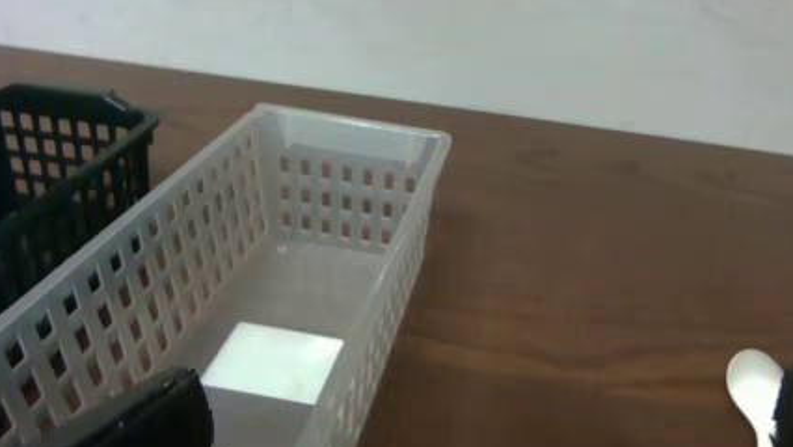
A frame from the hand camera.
Question: hmm, the spoon... left of my hand or right?
Answer: right

Question: If you want to line up with the perforated bin near (244, 282), is it a left or a right move?
Answer: left

Question: What advance is still needed to bring the fingertips level with the spoon in centimeters?
Answer: around 19.9 cm

Question: Test item: indicate whether the dark basket near (21, 170) is located left or right of the gripper.
Answer: left

Question: Would a 14 cm advance of the TCP along its approach vector fall short of the dark basket near (21, 170)? Return a boolean.
Answer: true

